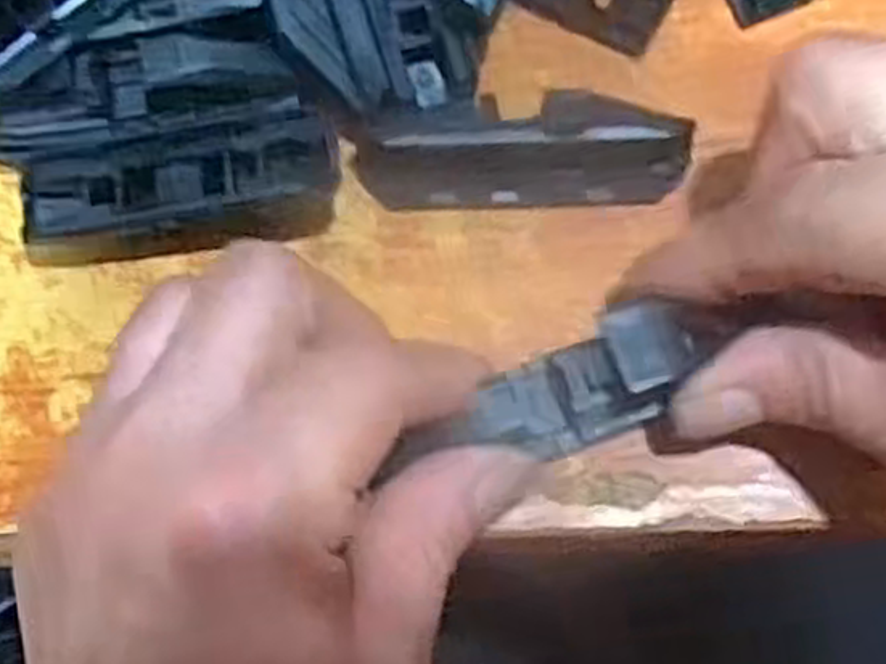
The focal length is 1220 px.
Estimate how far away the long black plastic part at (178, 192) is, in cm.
27.6
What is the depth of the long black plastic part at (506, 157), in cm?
27.4
